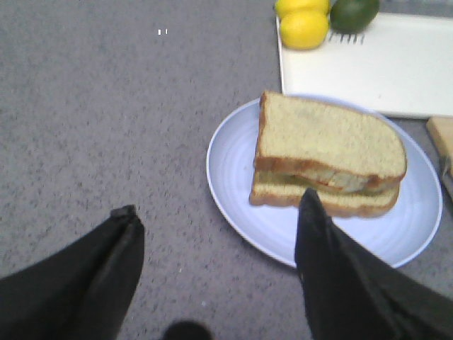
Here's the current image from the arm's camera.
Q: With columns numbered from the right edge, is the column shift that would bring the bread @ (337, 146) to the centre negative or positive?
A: positive
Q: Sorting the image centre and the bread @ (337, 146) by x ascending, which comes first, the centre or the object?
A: the centre
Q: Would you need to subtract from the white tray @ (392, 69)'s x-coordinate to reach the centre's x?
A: yes
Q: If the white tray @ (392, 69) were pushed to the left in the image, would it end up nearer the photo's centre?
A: yes
